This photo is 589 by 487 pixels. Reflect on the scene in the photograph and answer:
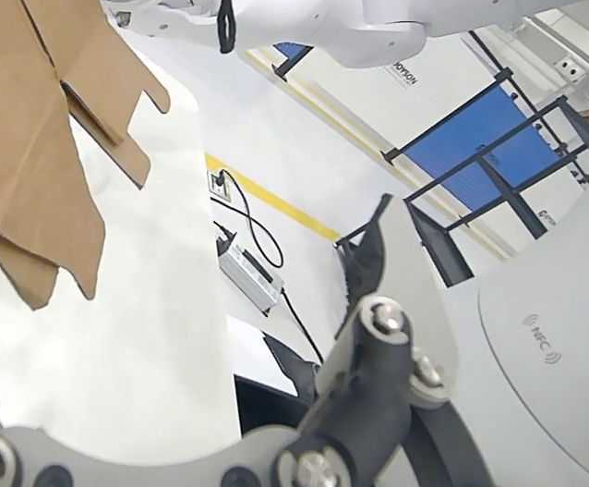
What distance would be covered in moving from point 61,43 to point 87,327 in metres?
0.219

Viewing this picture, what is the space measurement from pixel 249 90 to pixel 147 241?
2.629 m

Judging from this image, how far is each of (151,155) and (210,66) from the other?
2342 mm

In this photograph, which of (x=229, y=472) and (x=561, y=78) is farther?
(x=561, y=78)

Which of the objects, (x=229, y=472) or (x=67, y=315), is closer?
(x=229, y=472)

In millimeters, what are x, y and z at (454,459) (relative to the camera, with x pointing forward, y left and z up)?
(84, -25, -34)

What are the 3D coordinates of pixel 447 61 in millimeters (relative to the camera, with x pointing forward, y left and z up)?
(3741, -1186, 1419)

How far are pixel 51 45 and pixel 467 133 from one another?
4053mm

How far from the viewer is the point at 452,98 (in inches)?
155.78

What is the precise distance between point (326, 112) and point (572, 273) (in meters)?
3.490

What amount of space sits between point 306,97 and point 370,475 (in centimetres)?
374.8

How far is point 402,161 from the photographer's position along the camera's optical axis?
410.6 centimetres

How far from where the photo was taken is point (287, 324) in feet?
5.524

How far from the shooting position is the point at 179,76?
217.5cm

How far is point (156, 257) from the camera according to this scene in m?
0.400

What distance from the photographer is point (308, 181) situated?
8.607ft

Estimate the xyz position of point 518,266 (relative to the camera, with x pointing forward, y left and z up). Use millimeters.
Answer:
(448, -185, -17)

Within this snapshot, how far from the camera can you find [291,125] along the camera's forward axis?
9.837 ft

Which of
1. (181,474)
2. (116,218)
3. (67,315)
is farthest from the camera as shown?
(116,218)

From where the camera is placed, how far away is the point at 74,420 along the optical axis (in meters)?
0.258

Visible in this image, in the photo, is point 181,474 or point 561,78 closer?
point 181,474

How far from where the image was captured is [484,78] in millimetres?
3859

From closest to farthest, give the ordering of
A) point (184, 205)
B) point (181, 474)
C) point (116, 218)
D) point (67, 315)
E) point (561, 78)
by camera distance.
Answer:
point (181, 474), point (67, 315), point (116, 218), point (184, 205), point (561, 78)
